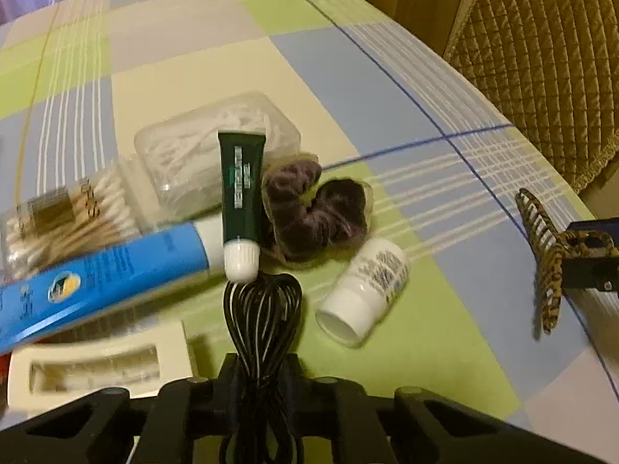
To stop the blue tube seen at (36, 308) from being pushed sideways into the small white bottle seen at (376, 275), which side of the blue tube seen at (36, 308) should a stopper go on, left or right, as the camera sees it?
(A) right
(B) left
=> A
Would the blue tube seen at (36, 308) mostly fit inside a crop of the image's left half?
(A) no
(B) yes
=> B
